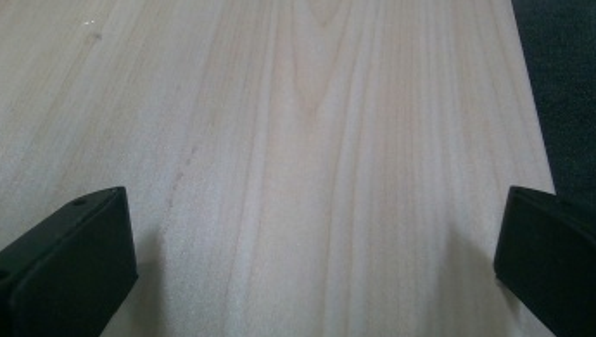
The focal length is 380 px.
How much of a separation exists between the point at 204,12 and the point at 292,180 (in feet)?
0.25

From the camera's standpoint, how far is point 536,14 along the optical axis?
250 mm

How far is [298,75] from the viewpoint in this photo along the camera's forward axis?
12.8 cm

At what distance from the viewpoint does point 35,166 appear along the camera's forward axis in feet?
0.34

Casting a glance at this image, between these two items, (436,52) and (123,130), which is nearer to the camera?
(123,130)

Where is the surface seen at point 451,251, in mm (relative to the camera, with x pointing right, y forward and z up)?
(41, 102, -22)

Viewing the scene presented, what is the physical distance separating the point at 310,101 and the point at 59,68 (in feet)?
0.28

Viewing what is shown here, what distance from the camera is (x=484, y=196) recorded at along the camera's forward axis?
110mm

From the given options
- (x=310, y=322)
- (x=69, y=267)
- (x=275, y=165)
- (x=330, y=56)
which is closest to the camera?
(x=69, y=267)

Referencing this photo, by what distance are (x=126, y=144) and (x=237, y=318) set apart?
0.06 m

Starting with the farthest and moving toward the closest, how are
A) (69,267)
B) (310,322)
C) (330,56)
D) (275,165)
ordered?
1. (330,56)
2. (275,165)
3. (310,322)
4. (69,267)

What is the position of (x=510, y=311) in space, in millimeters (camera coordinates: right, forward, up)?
(53, 95, -36)

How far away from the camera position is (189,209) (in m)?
0.10

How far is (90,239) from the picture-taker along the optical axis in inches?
2.56

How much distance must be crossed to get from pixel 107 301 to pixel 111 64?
87mm

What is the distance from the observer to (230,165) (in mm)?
110

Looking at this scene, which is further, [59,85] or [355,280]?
[59,85]

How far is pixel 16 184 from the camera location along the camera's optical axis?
0.10m

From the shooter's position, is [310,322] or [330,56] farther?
[330,56]

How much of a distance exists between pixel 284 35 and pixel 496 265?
10.0 cm

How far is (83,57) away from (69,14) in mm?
24

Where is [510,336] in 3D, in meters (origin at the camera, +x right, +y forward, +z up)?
(0.051, 0.092, -0.041)

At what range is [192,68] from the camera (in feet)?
0.41
